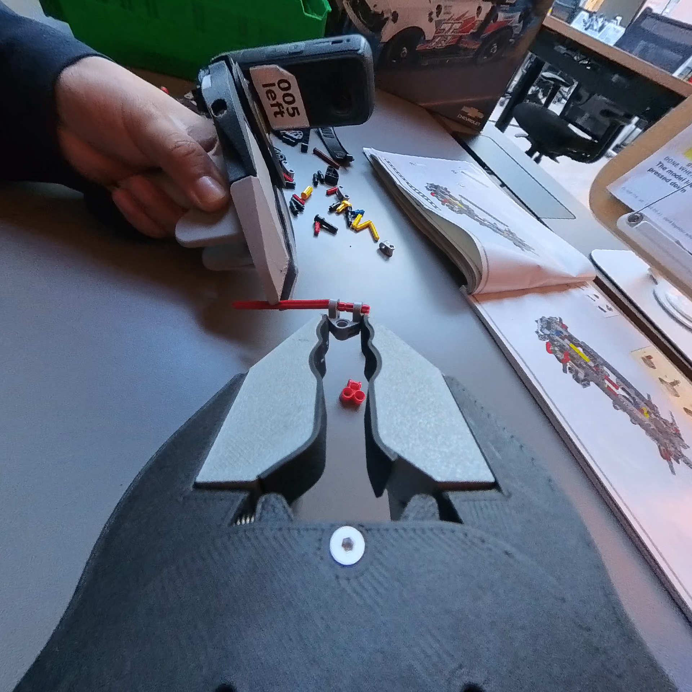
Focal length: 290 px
What's the camera's distance to the axle at (299, 304) in centimeters?

15.0

What depth would a depth sensor at the camera report for the small grey fork-shaped connector at (341, 325) in centimeters?

14.1

which one closer to camera, the green bin at (187, 34) or pixel (206, 230)?

pixel (206, 230)

Determine whether pixel (613, 412) is located at a distance greater than 60 cm from the camera. Reply YES or NO.

NO

Can you tell how far pixel (282, 245) is from the camera in centimeters?

15.6

